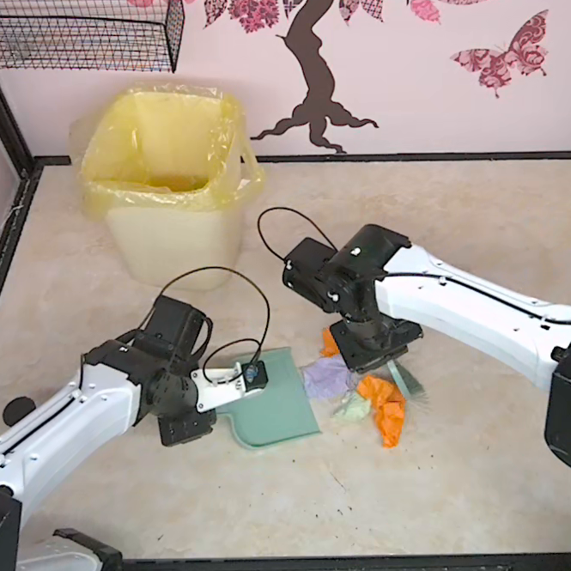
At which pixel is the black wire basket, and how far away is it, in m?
(28, 3), 0.957 m
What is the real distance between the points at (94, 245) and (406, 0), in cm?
67.9
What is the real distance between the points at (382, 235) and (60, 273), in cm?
66.5
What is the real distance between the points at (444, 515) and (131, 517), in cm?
41.3
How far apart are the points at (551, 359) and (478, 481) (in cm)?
43.8
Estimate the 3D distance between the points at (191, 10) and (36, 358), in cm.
60.5
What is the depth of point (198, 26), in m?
1.057
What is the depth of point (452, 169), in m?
1.223
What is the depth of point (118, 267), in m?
1.046
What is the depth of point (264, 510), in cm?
83.3
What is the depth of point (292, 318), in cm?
101.8
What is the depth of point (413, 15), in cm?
105.0
